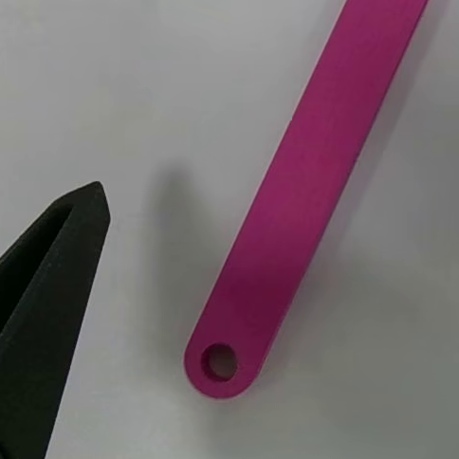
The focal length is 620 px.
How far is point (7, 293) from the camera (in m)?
0.095
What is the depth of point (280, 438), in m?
0.149
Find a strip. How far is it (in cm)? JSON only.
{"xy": [310, 161], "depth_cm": 14.9}
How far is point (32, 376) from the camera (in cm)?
9.1
